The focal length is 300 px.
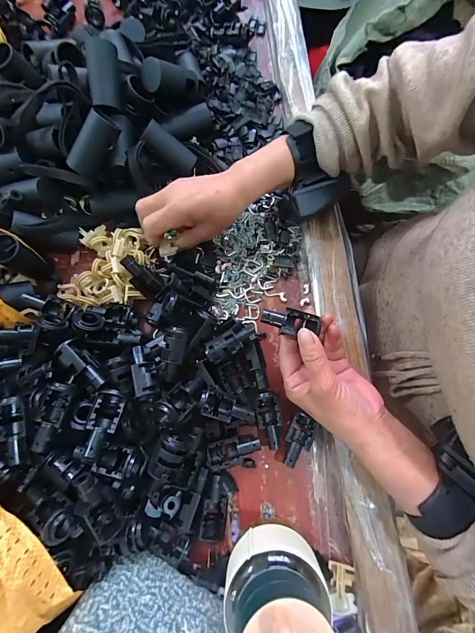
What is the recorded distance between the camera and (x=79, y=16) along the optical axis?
446mm

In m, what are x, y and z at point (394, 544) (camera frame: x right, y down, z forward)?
(0.140, 0.201, 0.271)

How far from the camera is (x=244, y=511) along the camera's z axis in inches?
11.67

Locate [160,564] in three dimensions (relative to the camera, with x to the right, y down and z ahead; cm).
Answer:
(-6.5, 20.9, 26.3)

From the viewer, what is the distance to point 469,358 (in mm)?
192

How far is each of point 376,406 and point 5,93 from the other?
485mm

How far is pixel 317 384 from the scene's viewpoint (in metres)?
0.248

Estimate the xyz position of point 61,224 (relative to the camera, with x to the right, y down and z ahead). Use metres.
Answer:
(-0.193, -0.102, 0.325)

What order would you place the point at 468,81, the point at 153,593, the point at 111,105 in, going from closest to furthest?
the point at 468,81 → the point at 153,593 → the point at 111,105

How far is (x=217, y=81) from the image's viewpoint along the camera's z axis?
1.249 feet

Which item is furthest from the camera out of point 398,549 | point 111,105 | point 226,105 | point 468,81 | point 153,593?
point 226,105

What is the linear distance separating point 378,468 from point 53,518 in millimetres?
254

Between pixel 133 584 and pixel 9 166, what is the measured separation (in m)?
0.417

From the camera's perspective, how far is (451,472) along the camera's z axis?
0.250 metres

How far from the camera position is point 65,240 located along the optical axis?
340 mm

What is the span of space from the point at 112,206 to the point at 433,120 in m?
0.331

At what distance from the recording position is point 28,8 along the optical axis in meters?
0.454

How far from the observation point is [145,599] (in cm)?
23.1

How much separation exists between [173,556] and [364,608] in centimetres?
17.2

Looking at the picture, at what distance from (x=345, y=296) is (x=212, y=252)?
159 millimetres

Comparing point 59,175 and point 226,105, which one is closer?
point 59,175

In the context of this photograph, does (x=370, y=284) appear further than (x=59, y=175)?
Yes

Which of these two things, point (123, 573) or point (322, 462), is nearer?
point (123, 573)
